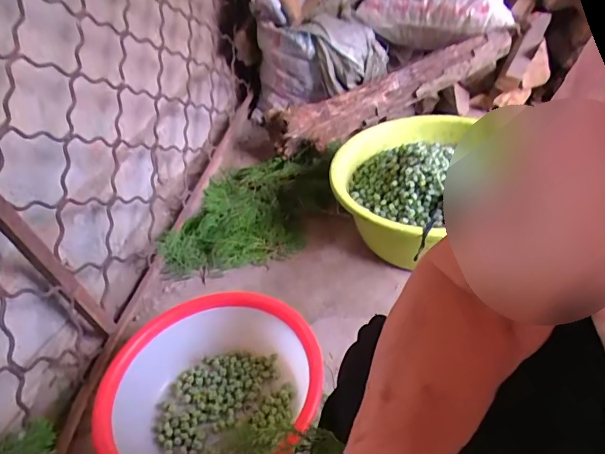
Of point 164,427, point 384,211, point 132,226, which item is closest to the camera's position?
point 164,427

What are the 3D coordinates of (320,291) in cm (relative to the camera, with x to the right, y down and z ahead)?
(3.9, 14.2, 97.8)

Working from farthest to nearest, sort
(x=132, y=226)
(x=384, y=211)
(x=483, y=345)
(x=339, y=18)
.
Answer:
(x=339, y=18) → (x=132, y=226) → (x=384, y=211) → (x=483, y=345)

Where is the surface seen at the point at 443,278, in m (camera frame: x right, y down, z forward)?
(0.097, 0.036, 0.307)

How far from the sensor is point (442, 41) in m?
1.29

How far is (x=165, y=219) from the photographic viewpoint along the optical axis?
1.20 metres

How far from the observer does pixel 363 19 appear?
139.5 cm

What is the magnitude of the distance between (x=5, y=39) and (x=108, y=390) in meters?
0.62

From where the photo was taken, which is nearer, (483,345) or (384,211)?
(483,345)

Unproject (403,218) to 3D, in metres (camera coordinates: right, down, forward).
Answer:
(0.204, -0.018, 0.901)

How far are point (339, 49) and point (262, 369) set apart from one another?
36.77 inches

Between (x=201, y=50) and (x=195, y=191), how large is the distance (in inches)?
20.91

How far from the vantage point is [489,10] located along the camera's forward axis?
3.948 feet

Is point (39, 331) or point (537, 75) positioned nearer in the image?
point (39, 331)

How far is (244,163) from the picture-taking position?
1.38 meters

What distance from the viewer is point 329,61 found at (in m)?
1.34

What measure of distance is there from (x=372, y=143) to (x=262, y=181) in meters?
0.33

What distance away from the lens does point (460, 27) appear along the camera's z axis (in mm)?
1261

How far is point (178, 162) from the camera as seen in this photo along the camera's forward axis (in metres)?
1.24

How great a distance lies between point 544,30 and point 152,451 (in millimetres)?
1443

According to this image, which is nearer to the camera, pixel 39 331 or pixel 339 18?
pixel 39 331

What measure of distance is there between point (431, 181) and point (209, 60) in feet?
3.29

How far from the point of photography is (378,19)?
1.37 meters
